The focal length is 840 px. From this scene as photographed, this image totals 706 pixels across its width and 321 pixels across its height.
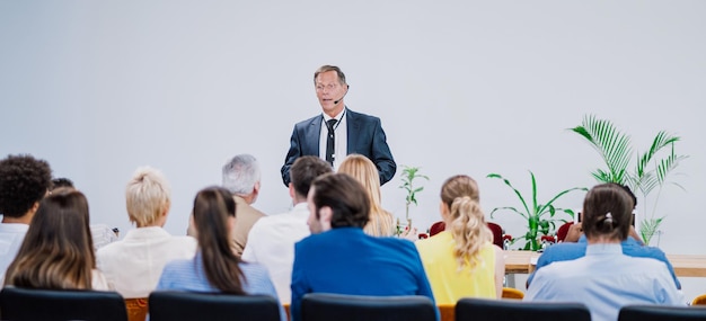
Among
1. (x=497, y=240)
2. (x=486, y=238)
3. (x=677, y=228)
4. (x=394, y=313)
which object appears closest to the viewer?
(x=394, y=313)

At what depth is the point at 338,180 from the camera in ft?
9.44

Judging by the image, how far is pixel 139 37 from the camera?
7.63 metres

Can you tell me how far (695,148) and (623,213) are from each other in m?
4.36

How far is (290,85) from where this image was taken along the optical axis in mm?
7445

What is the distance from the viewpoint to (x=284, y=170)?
554 cm

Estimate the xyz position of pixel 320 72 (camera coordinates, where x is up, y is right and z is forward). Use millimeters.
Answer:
(584, -213, 5609)

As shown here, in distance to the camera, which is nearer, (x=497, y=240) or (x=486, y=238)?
(x=486, y=238)

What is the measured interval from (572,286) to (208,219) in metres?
1.27

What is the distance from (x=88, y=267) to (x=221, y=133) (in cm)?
478

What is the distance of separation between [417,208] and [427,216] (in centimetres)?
11

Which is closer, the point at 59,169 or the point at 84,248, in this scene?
the point at 84,248

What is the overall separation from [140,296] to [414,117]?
14.3 ft

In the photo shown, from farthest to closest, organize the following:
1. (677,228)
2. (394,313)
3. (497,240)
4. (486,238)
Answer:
(677,228) → (497,240) → (486,238) → (394,313)

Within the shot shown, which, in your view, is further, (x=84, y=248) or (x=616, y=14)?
(x=616, y=14)

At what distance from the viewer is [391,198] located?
7.38 metres

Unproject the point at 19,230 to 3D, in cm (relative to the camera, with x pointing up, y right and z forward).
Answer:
(-29, -140, 355)

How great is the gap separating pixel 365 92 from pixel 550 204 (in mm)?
1847

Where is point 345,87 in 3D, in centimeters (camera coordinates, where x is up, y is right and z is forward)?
(50, -5, 572)

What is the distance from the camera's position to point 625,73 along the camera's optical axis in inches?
278

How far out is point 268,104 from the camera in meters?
7.47

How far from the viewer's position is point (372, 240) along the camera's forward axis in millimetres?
2828

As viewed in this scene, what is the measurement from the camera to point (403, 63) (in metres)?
7.30
